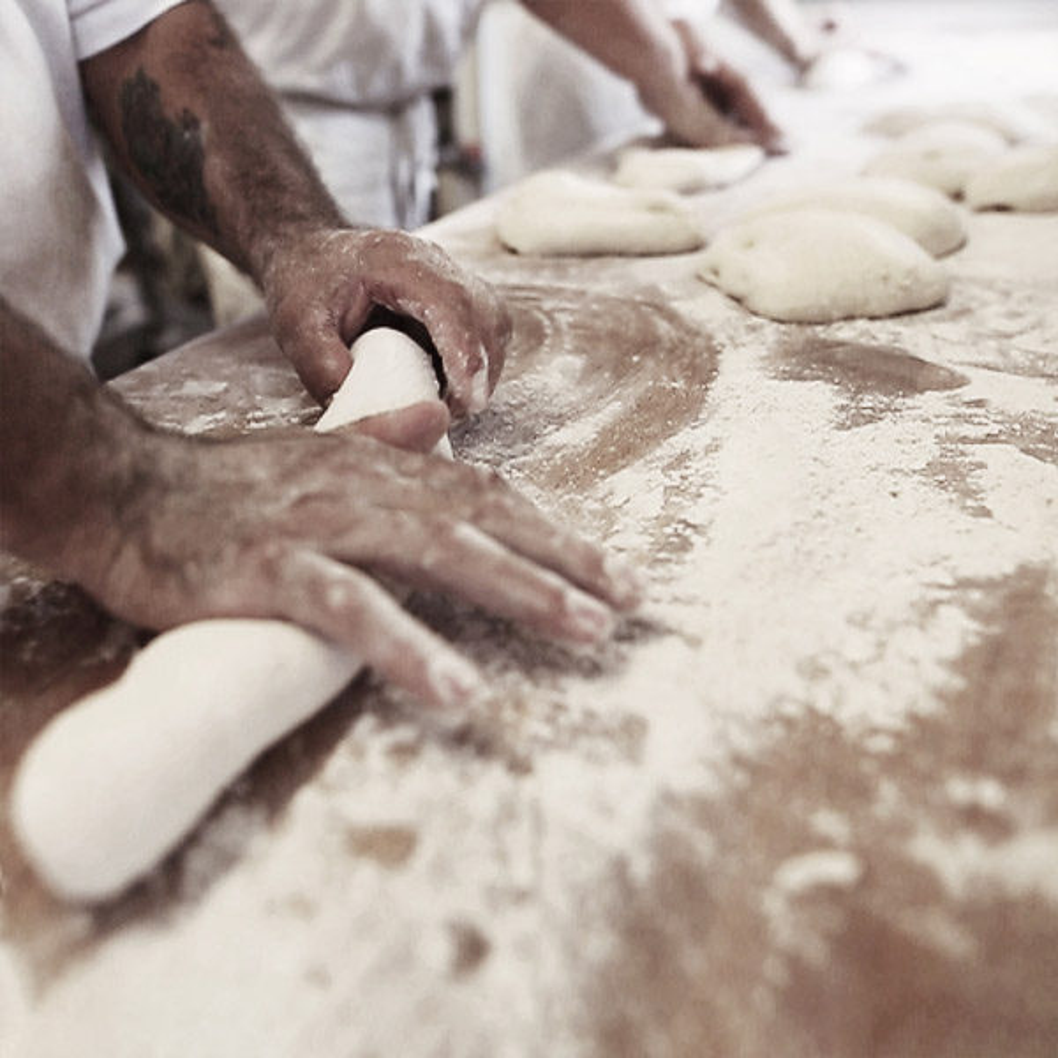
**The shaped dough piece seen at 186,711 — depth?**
51.9 centimeters

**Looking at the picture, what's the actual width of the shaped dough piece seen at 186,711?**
5.4 centimeters

